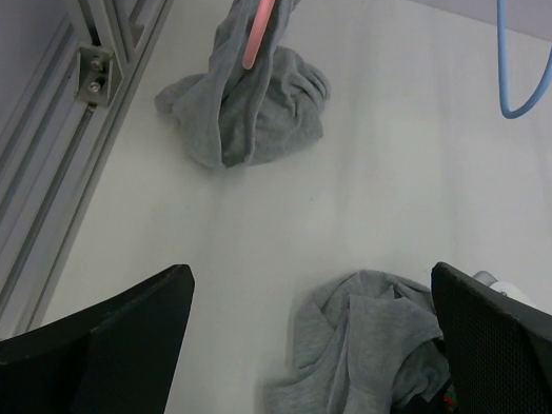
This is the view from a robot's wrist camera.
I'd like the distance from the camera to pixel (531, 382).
7.6 centimeters
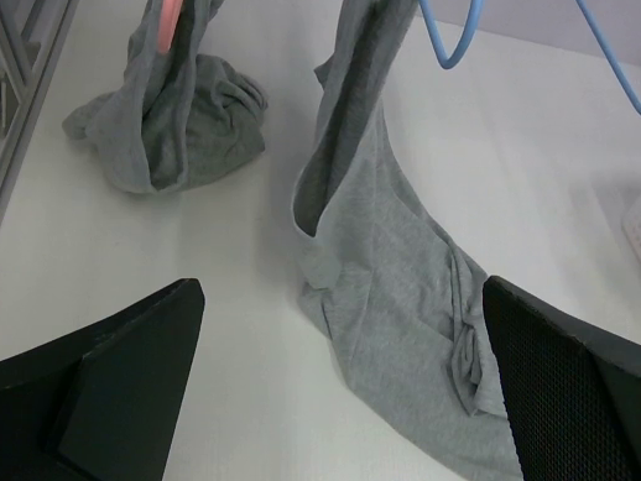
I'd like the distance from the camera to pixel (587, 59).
81.6 centimeters
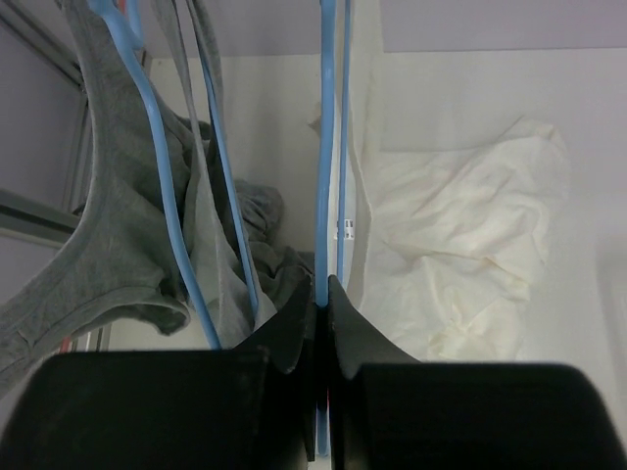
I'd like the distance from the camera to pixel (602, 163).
51.5 centimeters
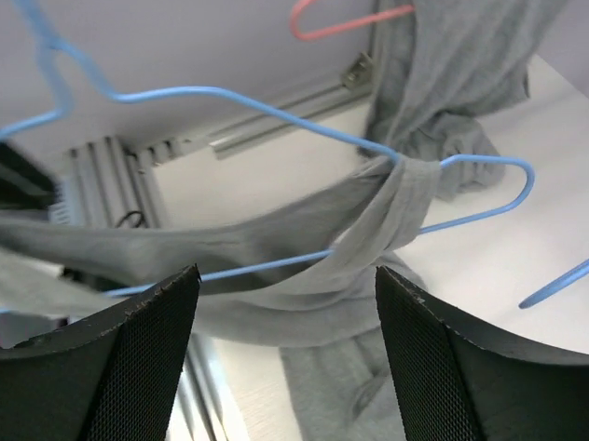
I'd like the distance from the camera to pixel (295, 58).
62.6 centimeters
